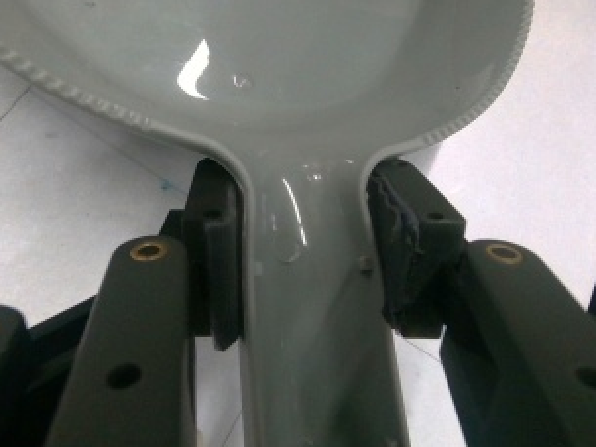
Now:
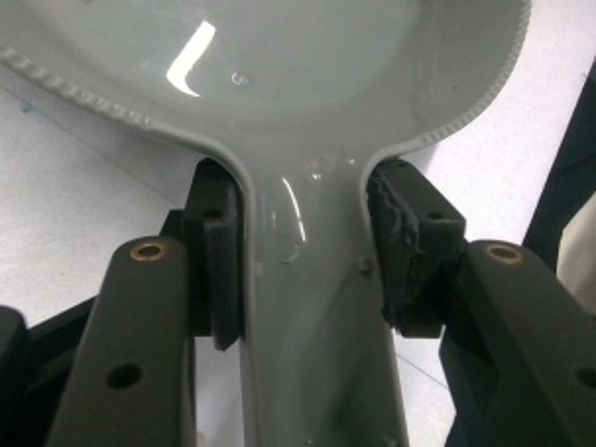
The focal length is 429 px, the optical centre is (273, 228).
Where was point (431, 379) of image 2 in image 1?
hidden
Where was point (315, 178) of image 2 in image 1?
moved
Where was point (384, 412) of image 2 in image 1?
on the gripper
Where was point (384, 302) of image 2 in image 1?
on the gripper
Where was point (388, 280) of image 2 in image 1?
on the gripper
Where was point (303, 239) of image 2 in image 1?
moved
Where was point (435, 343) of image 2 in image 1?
hidden
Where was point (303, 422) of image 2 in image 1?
moved
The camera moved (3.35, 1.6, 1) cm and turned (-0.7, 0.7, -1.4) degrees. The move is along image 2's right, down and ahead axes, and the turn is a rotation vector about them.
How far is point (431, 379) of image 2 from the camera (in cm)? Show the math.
In image 1: hidden, so can't triangulate
Depth by eye ~ 13.6 cm
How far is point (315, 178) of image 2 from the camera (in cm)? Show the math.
In image 1: it moved, so can't triangulate
Depth by eye ~ 9.6 cm
